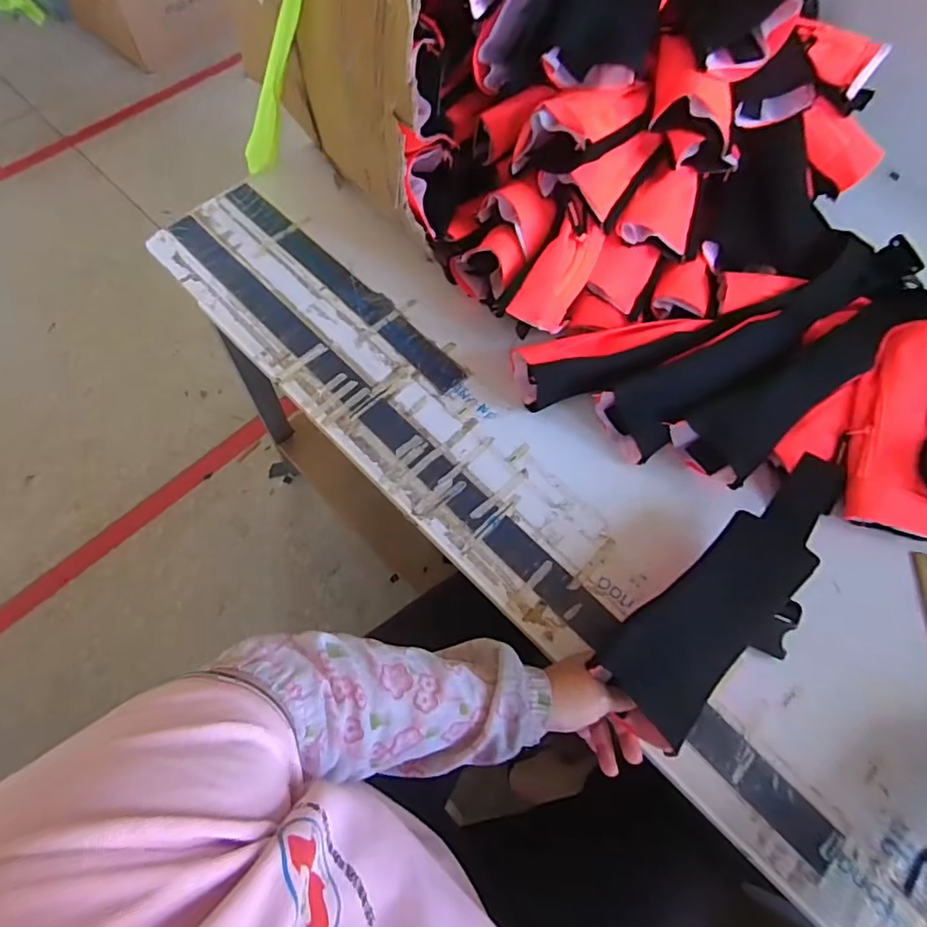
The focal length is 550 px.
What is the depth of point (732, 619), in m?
0.479
